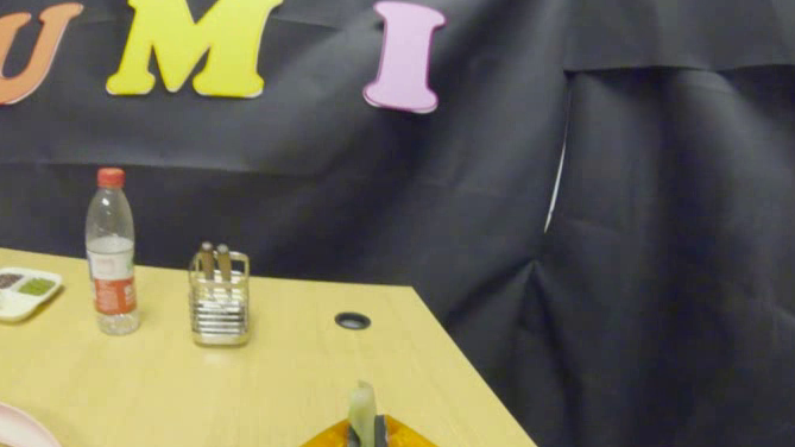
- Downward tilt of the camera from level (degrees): 11
